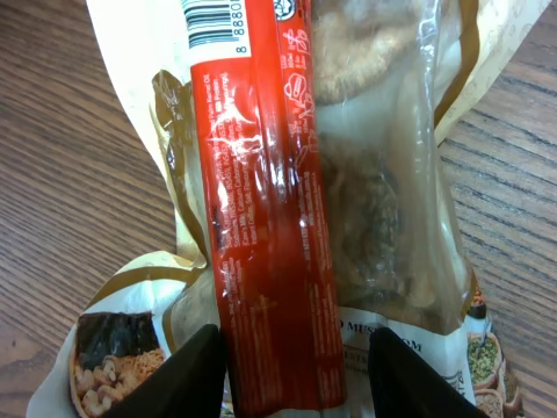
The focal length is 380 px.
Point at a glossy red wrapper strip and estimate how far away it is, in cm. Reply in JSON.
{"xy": [253, 102], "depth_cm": 8.7}
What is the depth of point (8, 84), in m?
0.16
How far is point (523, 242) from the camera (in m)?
0.12
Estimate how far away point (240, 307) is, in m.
0.09
